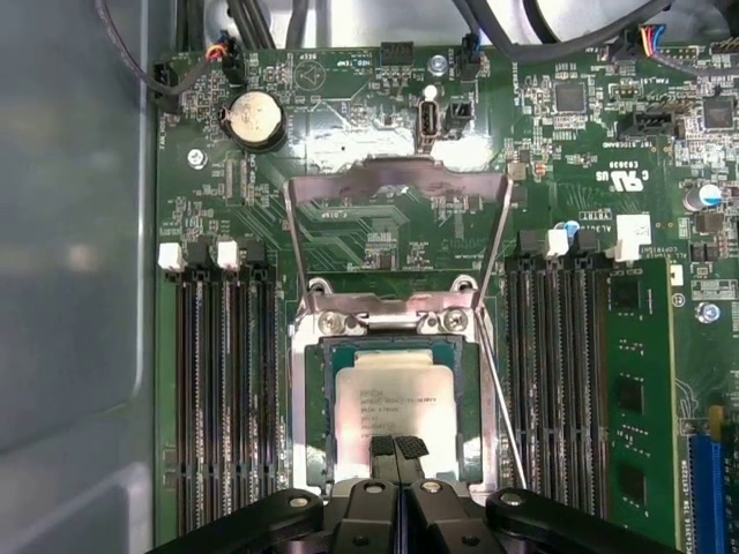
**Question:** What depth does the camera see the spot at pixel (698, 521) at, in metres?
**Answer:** The spot at pixel (698, 521) sits about 0.168 m away.

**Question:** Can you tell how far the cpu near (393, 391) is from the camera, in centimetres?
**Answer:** Roughly 16.5 cm from the viewpoint.

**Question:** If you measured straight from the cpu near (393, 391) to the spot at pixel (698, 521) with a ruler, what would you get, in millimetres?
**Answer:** Best guess: 123 mm.

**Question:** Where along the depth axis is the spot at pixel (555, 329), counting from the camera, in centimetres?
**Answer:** It's 17.0 cm away.

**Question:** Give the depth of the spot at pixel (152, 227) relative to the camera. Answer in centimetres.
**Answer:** Close to 17.6 cm.

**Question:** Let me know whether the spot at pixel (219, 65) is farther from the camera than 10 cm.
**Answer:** Yes

